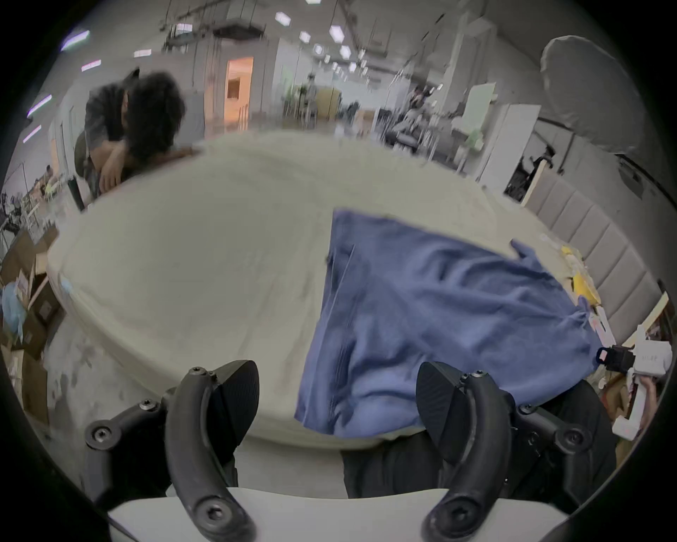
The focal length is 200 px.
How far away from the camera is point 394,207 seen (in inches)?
14.84

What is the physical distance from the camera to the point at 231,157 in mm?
485

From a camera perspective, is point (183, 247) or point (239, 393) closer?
point (239, 393)

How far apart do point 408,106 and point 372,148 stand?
3699 mm

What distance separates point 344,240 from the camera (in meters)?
0.269

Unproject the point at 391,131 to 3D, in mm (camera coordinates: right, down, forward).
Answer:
(1082, -2860, 3372)

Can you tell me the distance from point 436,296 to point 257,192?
34.1cm

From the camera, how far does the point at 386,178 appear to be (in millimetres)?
511

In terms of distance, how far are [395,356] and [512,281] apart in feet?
0.943

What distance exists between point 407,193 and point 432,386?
46.5 cm

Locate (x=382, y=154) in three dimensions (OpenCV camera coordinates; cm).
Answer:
(18.8, -51.1, 76.3)

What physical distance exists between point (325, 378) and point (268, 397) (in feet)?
0.158

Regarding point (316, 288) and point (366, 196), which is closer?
point (316, 288)

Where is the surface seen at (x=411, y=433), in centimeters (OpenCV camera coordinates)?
(6.4, 14.3, 13.2)

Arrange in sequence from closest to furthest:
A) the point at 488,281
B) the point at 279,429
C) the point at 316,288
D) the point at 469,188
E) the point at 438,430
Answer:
the point at 438,430
the point at 279,429
the point at 316,288
the point at 488,281
the point at 469,188

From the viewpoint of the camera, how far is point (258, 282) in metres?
0.201

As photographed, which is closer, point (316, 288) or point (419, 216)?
point (316, 288)

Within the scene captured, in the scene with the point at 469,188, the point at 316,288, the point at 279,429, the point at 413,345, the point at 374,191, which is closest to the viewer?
the point at 279,429

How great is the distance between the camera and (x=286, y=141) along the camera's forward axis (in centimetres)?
68.7

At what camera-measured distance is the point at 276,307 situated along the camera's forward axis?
0.185 metres

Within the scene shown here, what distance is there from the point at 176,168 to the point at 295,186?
43.4cm

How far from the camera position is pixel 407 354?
0.169 m

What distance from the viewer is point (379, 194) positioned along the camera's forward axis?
411mm
